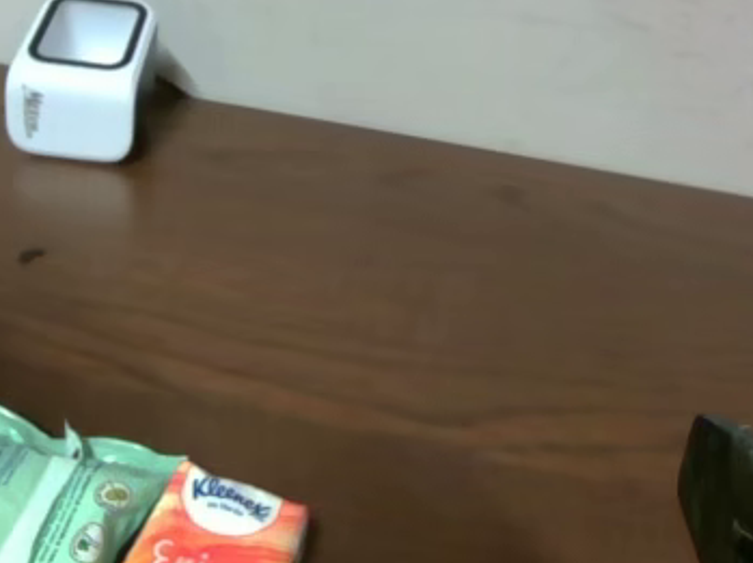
**Question:** Sideways, where's the green-and-white package located at column 72, row 488 compared to the fingertips?
1. 8 centimeters to the left
2. 8 centimeters to the right
**Answer:** 1. 8 centimeters to the left

**Question:** Robot self-check: advance 20 centimeters in gripper direction; still short of the green-and-white package located at column 72, row 488?
1. Yes
2. No
**Answer:** 2. No

